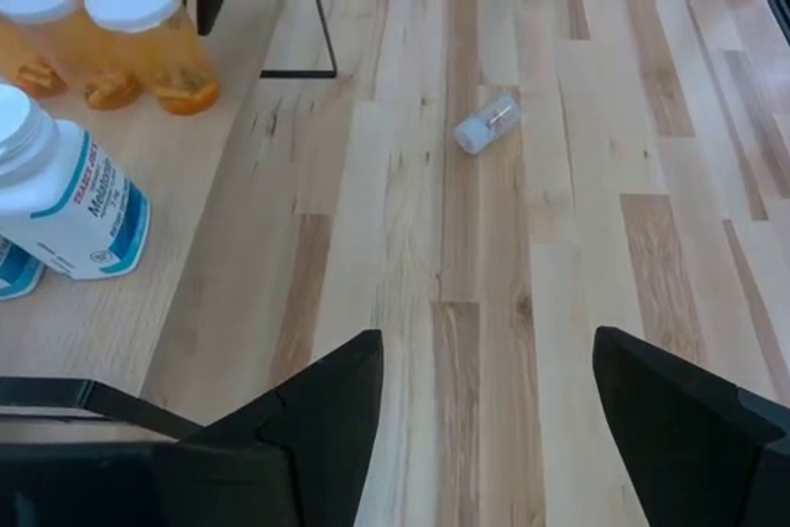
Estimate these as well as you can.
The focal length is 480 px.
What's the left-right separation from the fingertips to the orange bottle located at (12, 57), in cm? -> It's 26.8 cm left.
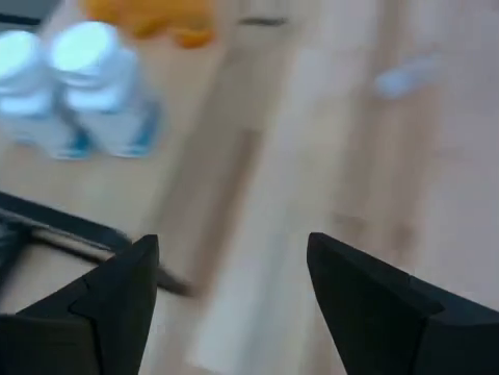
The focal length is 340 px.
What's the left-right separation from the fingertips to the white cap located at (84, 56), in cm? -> It's 7.4 cm left.
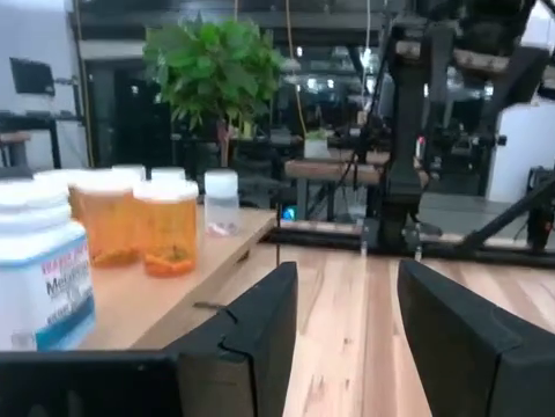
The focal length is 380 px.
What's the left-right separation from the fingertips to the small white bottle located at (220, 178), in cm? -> It's 10.3 cm left.
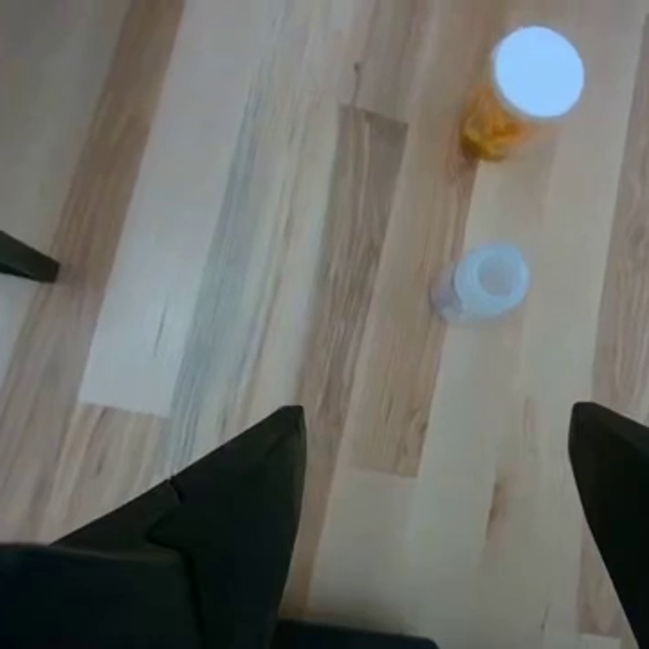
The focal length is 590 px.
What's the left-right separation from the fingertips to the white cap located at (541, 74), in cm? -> It's 6.3 cm right.
